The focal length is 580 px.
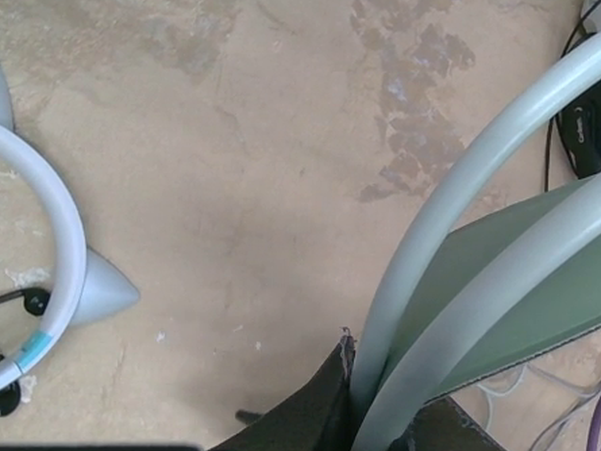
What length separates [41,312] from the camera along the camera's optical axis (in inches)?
15.37

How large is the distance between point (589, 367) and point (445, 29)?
0.40 m

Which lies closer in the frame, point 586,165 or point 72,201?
point 72,201

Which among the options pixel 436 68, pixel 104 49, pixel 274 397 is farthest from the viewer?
pixel 436 68

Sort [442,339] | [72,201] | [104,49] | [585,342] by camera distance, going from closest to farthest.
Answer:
[442,339], [72,201], [104,49], [585,342]

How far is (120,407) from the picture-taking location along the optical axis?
42.2cm

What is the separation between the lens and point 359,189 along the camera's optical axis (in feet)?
1.57

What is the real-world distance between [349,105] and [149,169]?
158 mm

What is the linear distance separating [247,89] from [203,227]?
0.10m

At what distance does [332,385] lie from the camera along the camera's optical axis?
0.11 metres

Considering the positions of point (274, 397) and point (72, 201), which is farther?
point (274, 397)

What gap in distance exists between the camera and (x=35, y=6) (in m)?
0.39

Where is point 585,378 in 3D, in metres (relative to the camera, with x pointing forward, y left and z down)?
(0.603, -0.321, 0.174)

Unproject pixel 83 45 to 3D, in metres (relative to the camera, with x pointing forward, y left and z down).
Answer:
(0.398, 0.132, -0.112)

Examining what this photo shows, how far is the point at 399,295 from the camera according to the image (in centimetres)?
9.9

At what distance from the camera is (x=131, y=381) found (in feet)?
1.39

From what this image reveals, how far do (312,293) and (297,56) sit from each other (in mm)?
183

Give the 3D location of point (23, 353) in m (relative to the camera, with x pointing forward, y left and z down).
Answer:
(0.366, 0.156, 0.074)

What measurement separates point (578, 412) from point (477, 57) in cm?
40.7

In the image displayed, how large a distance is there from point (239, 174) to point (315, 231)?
7.3cm

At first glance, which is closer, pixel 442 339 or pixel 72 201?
pixel 442 339

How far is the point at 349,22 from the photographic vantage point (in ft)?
1.52

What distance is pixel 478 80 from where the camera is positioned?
514 millimetres
